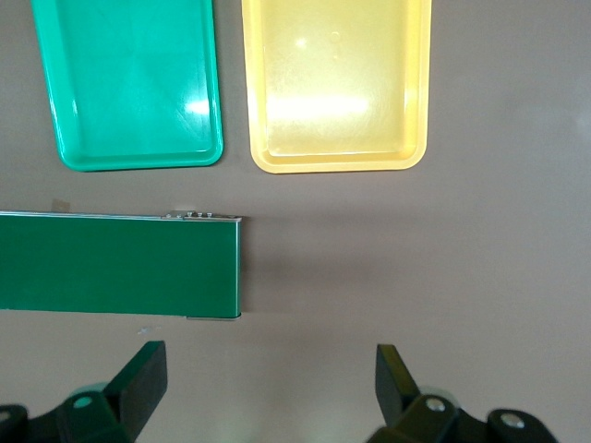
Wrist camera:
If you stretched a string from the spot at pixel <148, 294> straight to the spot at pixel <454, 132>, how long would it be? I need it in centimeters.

It comes to 53.2 centimeters.

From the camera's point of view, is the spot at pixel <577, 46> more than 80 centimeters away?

No.

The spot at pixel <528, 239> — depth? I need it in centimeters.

About 58.8 centimeters.

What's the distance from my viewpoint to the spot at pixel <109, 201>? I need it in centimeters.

Estimated at 57.8 centimeters.

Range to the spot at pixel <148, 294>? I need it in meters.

Depth: 0.536 meters.

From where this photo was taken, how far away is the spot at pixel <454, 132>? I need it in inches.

Somewhere near 21.8 inches.

